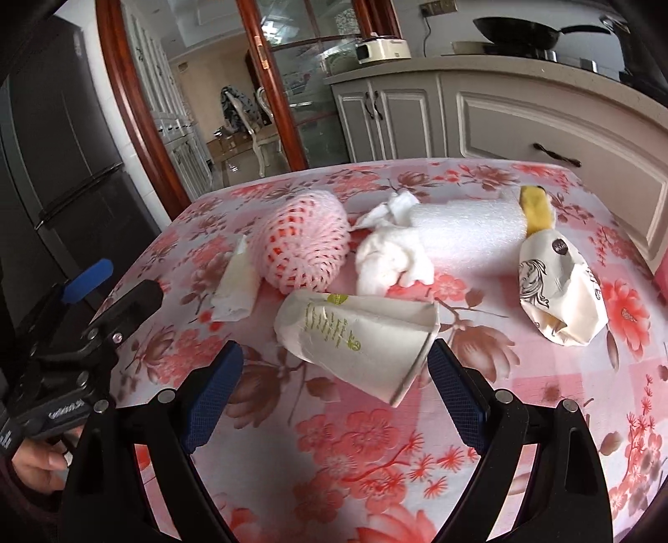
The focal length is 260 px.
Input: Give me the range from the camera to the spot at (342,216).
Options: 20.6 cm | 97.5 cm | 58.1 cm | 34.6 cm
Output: 20.6 cm
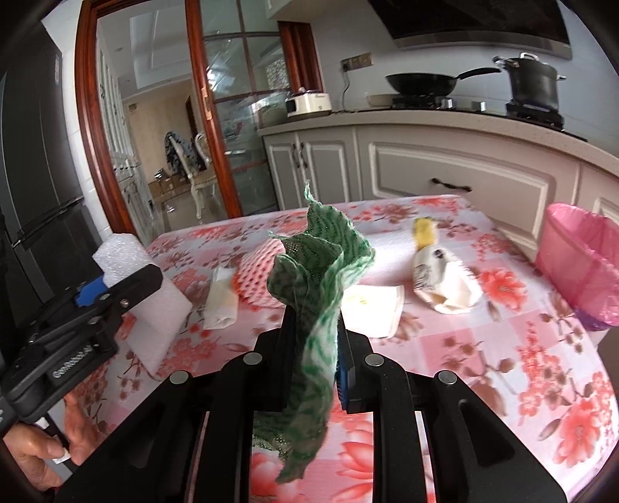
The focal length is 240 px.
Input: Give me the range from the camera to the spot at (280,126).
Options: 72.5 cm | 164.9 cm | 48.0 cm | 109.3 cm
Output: 109.3 cm
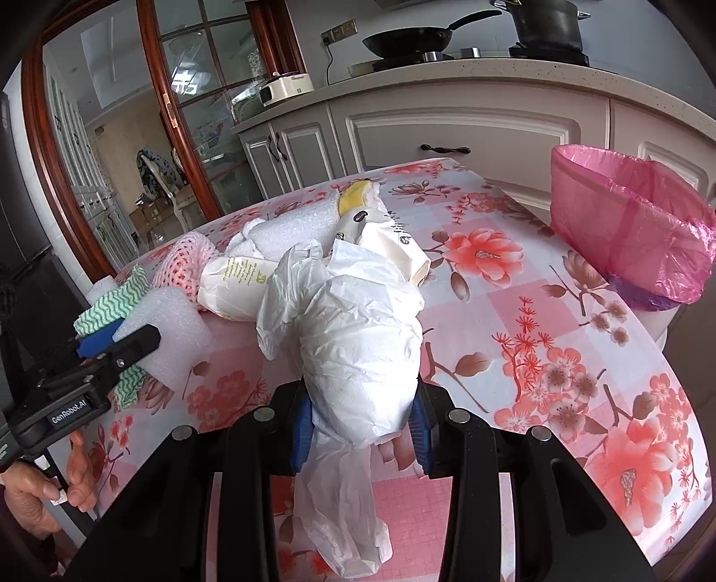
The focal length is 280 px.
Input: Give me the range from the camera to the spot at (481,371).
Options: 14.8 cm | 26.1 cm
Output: 14.8 cm
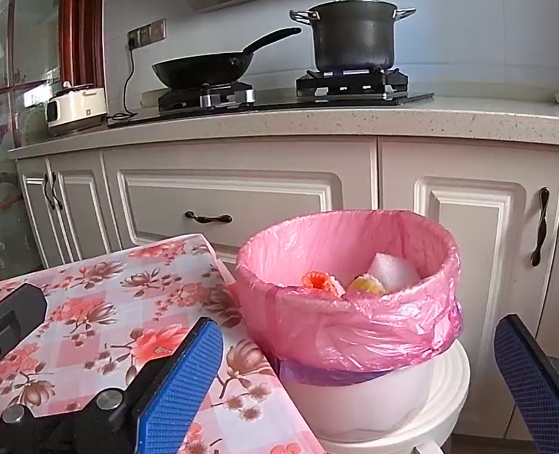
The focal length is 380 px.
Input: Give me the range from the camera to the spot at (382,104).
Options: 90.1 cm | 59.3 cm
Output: 59.3 cm
